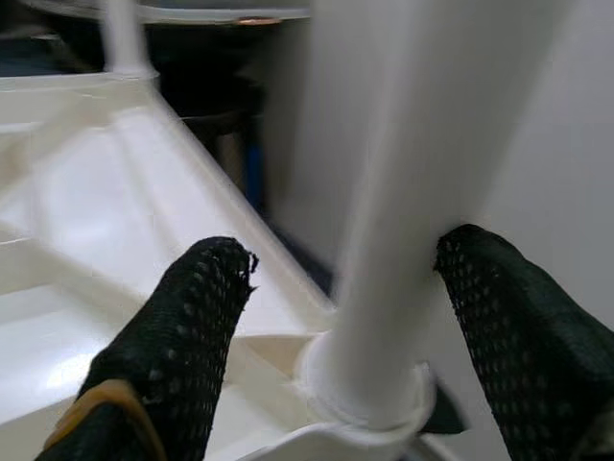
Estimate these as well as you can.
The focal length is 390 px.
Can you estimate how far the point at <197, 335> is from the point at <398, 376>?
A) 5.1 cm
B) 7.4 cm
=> B
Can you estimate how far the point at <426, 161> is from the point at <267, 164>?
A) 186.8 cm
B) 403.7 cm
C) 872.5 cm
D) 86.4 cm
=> D
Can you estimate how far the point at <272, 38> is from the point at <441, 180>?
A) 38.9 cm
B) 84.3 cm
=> B
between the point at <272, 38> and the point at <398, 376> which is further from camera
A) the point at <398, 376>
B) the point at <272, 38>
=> B
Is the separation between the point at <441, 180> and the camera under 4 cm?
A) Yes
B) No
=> B
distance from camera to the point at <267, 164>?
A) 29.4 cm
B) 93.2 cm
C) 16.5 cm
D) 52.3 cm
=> B
